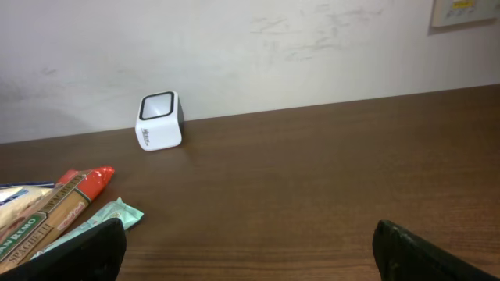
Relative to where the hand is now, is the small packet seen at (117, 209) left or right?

left

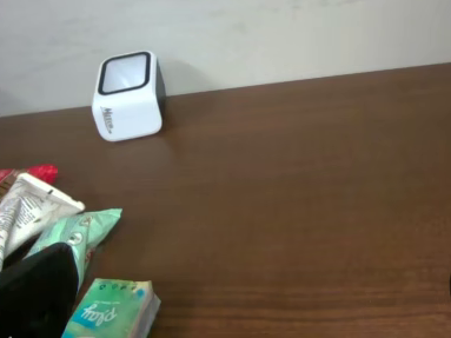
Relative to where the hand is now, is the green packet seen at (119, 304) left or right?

left

